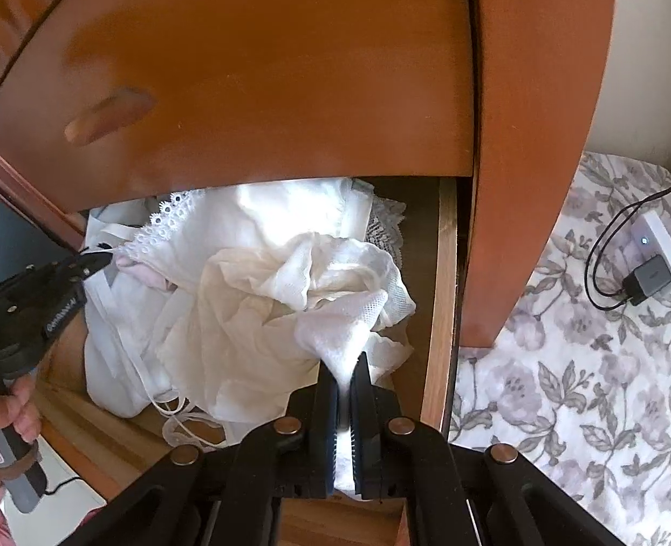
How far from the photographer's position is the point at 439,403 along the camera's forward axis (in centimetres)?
13.3

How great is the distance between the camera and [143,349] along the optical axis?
0.741 feet

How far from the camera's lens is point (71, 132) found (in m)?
0.147

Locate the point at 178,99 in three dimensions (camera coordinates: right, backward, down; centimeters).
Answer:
(-7.1, -12.3, -7.8)

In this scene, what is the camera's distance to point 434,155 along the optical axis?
13.0 cm

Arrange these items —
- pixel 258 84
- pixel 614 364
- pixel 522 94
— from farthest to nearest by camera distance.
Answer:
pixel 614 364, pixel 258 84, pixel 522 94

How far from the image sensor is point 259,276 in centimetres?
16.6

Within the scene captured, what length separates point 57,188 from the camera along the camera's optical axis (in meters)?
0.216

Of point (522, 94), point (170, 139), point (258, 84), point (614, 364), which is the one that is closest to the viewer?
point (522, 94)

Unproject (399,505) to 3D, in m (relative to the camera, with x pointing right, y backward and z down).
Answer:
(0.039, -0.165, 0.143)

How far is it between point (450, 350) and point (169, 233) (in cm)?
18.1

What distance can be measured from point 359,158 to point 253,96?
0.177 ft

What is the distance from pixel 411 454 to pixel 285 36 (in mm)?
128

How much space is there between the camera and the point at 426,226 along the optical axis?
9.75 inches

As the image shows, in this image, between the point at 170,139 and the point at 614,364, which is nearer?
the point at 170,139

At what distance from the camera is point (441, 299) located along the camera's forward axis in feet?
0.513

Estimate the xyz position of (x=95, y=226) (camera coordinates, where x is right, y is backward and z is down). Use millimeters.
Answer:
(-243, -269, -47)

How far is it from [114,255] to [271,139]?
0.186 meters

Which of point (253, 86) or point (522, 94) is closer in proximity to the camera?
point (522, 94)

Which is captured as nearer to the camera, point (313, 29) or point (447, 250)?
point (313, 29)

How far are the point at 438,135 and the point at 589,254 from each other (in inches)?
14.66

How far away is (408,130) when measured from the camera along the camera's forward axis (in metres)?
0.121

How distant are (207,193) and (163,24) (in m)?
0.111
